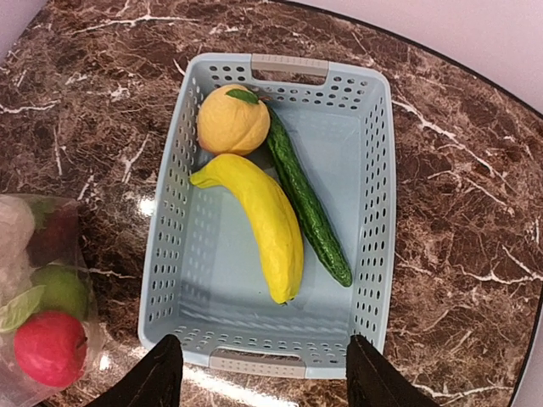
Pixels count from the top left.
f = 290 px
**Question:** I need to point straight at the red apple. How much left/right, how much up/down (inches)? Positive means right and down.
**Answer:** -7.2, 3.9

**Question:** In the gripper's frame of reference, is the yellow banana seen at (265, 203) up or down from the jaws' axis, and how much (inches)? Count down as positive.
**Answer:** 0.8

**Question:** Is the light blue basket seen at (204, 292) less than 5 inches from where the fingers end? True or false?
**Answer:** false

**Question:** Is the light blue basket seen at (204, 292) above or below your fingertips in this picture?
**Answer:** above

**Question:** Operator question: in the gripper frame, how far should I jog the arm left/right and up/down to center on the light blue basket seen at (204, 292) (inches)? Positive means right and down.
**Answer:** -2.5, 5.1

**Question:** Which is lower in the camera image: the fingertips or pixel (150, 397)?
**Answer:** pixel (150, 397)

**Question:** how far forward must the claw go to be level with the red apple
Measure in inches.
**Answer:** 2.0

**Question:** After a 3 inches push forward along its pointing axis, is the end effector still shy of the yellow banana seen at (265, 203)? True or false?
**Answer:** true

